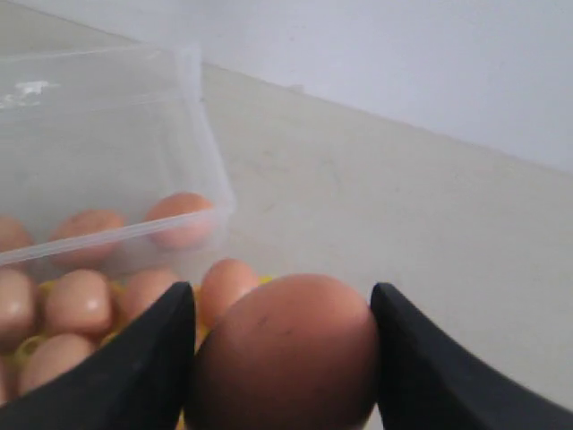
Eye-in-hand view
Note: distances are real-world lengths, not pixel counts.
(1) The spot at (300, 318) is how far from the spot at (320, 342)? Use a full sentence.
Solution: The segment joining the spot at (320, 342) and the spot at (300, 318) has a length of 7 mm.
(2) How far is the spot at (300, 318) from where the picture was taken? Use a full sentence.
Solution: From the lens, the spot at (300, 318) is about 95 mm away.
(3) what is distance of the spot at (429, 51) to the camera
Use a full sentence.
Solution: The distance between the lens and the spot at (429, 51) is 470 mm.
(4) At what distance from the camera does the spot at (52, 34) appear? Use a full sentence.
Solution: From the viewpoint of this photo, the spot at (52, 34) is 608 mm away.
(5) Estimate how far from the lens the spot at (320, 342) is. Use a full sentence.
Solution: The range from the camera to the spot at (320, 342) is 91 mm.
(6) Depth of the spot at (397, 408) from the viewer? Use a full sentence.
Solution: The distance from the camera to the spot at (397, 408) is 94 mm.
